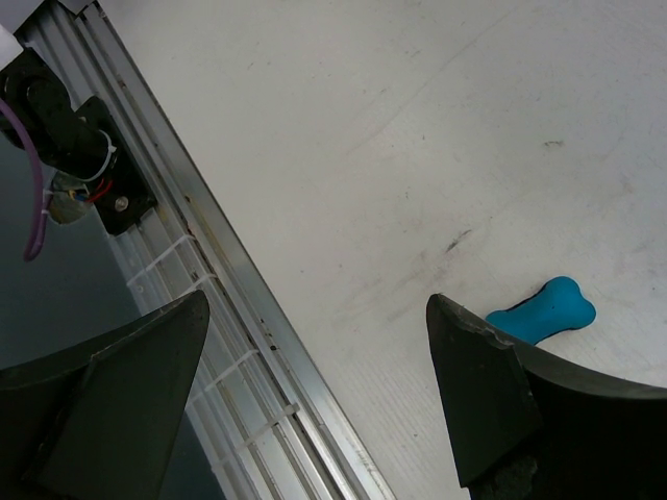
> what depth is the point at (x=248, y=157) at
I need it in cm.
The camera is 43.6 cm from the point at (x=248, y=157).
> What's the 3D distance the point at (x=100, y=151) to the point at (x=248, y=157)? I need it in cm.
Looks like 17.6 cm.
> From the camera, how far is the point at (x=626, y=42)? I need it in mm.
I'd estimate 332 mm.
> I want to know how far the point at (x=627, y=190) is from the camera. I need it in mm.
Its depth is about 310 mm.
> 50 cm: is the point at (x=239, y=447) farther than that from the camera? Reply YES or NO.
NO
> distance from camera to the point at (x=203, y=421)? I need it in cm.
39.0 cm, roughly.
